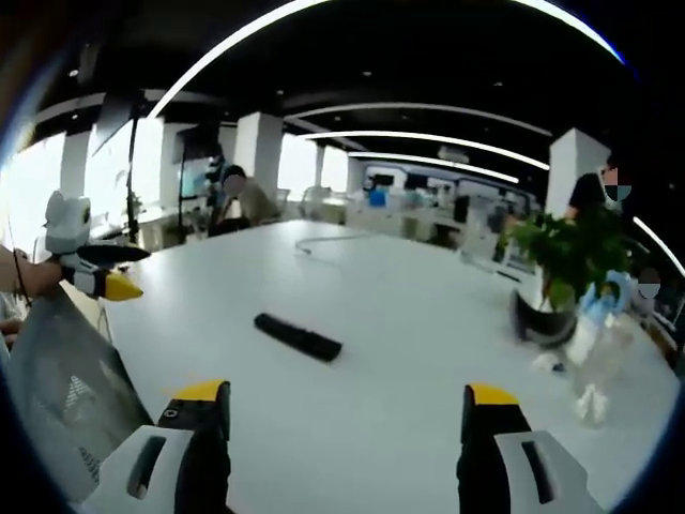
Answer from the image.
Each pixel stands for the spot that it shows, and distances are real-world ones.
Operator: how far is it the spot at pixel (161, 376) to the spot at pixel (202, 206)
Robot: around 218.1 cm
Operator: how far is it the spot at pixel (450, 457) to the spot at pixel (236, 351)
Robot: around 30.4 cm
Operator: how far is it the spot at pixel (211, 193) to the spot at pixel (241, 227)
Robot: around 50.1 cm
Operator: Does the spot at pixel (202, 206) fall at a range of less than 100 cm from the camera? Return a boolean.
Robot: false
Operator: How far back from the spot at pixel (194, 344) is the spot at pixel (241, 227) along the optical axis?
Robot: around 173.1 cm
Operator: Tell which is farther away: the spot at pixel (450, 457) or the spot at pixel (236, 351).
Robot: the spot at pixel (236, 351)
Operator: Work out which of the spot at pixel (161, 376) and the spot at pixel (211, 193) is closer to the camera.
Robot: the spot at pixel (161, 376)
